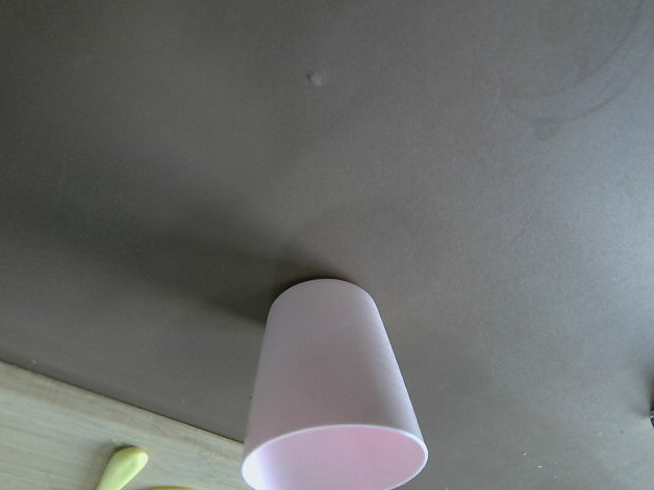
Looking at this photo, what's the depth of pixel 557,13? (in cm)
~16 centimetres
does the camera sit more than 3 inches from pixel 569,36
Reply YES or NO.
YES
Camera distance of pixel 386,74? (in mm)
~172 millimetres
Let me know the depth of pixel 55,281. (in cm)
~23 centimetres
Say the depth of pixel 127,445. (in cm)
~31 centimetres
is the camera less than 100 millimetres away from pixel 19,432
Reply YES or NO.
NO
